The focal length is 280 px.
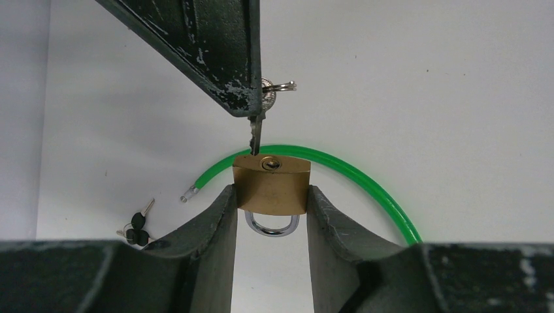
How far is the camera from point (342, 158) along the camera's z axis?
0.902 ft

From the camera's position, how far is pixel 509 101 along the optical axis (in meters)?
0.220

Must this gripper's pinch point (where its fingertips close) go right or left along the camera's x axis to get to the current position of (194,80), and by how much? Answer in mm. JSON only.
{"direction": "left", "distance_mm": 28}

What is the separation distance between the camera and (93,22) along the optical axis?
0.422m

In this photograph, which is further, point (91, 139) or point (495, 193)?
point (91, 139)

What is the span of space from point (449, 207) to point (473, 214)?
18 millimetres

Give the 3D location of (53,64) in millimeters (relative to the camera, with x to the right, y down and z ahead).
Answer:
(-380, -157, 468)

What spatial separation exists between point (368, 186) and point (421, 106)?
0.275ft

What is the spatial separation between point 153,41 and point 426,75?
22.9 centimetres

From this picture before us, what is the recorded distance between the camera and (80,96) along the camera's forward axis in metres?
0.442

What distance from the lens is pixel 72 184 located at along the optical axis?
17.96 inches

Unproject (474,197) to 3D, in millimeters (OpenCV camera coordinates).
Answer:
(162, 33, 231)

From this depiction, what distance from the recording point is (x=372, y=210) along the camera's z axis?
26.5cm

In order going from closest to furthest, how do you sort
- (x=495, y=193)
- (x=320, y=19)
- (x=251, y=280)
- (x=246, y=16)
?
(x=246, y=16)
(x=495, y=193)
(x=320, y=19)
(x=251, y=280)

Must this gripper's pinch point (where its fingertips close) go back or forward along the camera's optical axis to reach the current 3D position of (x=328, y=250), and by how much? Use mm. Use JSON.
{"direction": "back", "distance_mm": 69}

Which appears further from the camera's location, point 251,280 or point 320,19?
point 251,280

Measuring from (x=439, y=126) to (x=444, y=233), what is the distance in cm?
9.2

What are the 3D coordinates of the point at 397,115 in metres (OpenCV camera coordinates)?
(0.107, -0.038, 0.253)

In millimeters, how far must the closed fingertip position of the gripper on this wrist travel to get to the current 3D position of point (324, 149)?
143

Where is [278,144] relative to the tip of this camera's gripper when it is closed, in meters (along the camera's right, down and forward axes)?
(0.002, -0.031, 0.153)

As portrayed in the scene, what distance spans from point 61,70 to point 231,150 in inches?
14.13

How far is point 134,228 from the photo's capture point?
1.279 feet

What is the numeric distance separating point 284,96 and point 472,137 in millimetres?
175

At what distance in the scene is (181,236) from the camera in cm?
8.1

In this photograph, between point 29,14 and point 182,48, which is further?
point 29,14

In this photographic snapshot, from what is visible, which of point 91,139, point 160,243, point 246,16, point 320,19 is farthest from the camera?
point 91,139

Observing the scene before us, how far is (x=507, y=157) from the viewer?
22.1cm
